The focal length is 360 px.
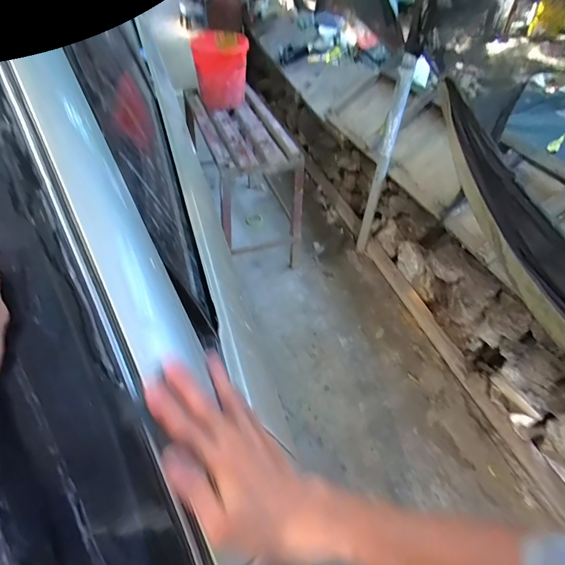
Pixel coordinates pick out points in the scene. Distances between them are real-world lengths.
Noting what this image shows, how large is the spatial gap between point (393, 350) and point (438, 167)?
0.81 m

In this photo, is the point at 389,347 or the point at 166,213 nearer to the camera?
the point at 166,213

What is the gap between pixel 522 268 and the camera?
99.2 cm

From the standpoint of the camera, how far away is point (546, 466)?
122.1 cm

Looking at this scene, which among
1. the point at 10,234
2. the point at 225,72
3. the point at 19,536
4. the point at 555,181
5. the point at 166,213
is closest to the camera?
the point at 19,536

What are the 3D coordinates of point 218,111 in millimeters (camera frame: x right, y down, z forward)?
(-291, -778, 1622)

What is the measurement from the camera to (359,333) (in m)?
1.65

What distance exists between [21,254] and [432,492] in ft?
4.56

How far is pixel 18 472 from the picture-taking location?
0.851 feet

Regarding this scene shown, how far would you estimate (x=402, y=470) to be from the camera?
4.141 feet

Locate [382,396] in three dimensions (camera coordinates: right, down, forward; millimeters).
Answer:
(406, 463, 1447)

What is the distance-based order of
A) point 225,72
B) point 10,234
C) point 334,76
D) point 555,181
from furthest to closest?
1. point 334,76
2. point 225,72
3. point 555,181
4. point 10,234

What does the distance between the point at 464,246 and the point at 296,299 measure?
80.2 cm

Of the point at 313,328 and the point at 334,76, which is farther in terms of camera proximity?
the point at 334,76

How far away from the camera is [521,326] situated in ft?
4.29

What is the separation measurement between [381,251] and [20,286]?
5.725 feet

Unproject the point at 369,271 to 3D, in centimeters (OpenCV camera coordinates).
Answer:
(46.1, -6.0, 189.8)

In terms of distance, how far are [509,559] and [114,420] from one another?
1.125ft

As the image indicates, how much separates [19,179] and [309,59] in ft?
8.14

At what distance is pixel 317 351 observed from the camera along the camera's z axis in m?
1.54

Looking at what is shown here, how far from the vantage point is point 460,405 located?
57.30 inches

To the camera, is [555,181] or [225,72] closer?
[555,181]

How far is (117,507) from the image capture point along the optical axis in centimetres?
27.8
